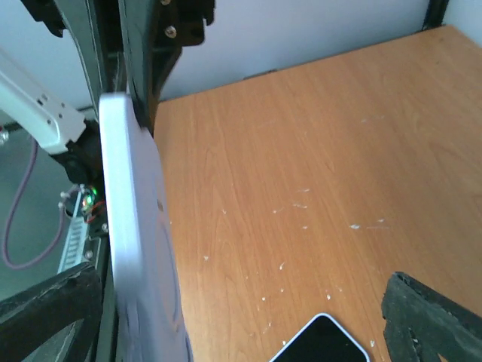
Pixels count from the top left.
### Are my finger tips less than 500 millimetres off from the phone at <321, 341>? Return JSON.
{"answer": true}

